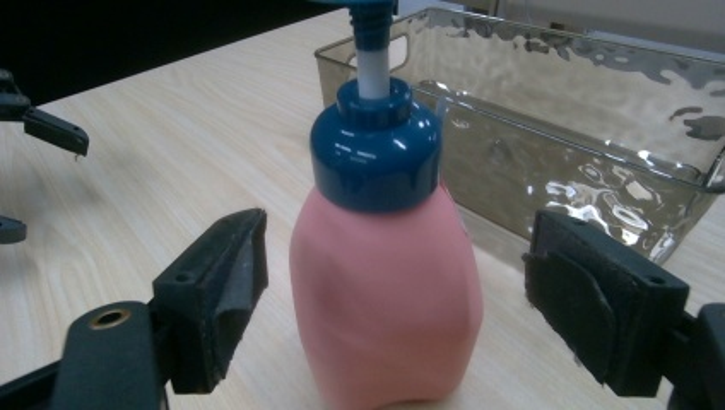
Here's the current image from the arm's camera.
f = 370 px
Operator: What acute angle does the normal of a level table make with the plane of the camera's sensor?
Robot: 43 deg
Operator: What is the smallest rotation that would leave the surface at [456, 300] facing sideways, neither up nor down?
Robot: 19 deg
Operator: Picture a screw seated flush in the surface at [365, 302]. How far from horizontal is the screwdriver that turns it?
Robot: 18 deg
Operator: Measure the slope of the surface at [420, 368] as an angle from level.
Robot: 88 deg
